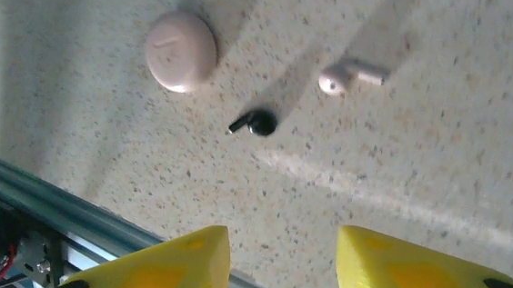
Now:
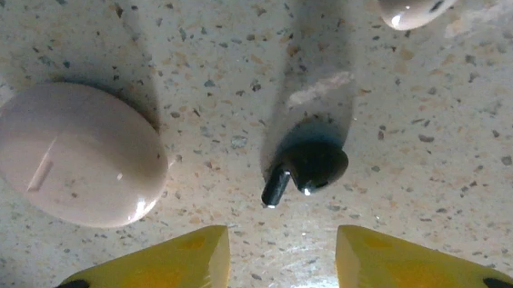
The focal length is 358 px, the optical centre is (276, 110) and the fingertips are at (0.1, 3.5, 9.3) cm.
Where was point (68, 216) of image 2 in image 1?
[154, 67]
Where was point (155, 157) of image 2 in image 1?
[204, 74]
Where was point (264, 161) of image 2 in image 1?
[243, 110]
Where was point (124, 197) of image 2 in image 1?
[183, 77]
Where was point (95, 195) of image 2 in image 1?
[175, 66]
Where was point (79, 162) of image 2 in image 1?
[185, 50]
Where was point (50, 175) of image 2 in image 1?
[169, 46]
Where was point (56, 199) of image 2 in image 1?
[159, 56]
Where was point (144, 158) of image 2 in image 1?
[203, 69]
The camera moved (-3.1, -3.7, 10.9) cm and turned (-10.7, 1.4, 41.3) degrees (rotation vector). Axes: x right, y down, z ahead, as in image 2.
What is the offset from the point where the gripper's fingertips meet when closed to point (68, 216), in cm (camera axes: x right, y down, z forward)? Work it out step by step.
Same point in image 1: (154, 67)
Lens distortion: small
With the camera's turn undone = (154, 67) rotated by (10.7, -1.4, -41.3) degrees = (122, 101)
Parallax in y = 101 − 216 = -115 px
Pixels from centre = 101 − 110 = -9 px
Depth = (focal length × move down − pixels from centre × move ahead) ÷ parallax = (358 × (-3.7) − (-9) × 10.9) ÷ (-115) = (-1324.6 − (-98.1)) ÷ (-115) = -1226.5 ÷ (-115) = 10.7 cm
Right of the camera ≈ -6.4 cm
Down from the camera ≈ 3.2 cm
From the fingertips = (right, down, depth) − fingertips = (-6.4, 3.2, 10.7) − (0.1, 3.5, 9.3) = (-6.5, -0.3, 1.4) cm
Would the fingertips close on that exact spot? no
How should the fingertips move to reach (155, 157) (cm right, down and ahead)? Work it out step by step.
Same point in image 1: (204, 74)
Lens distortion: small
With the camera's turn undone = (204, 74) rotated by (10.7, -1.4, -41.3) degrees = (164, 72)
Parallax in y = 72 − 157 = -85 px
Pixels from centre = 72 − 110 = -38 px
Depth = (focal length × move down − pixels from centre × move ahead) ÷ parallax = (358 × (-3.7) − (-38) × 10.9) ÷ (-85) = (-1324.6 − (-414.2)) ÷ (-85) = -910.4 ÷ (-85) = 10.7 cm
Right of the camera = (x − centre x) × depth ÷ focal length = (155 − 276) × 10.7 ÷ 358 = -3.6 cm
Down from the camera = (y − centre y) × depth ÷ focal length = (157 − 110) × 10.7 ÷ 358 = 1.4 cm
From the fingertips = (right, down, depth) − fingertips = (-3.6, 1.4, 10.7) − (0.1, 3.5, 9.3) = (-3.7, -2.1, 1.4) cm
Would the fingertips close on that exact spot? no
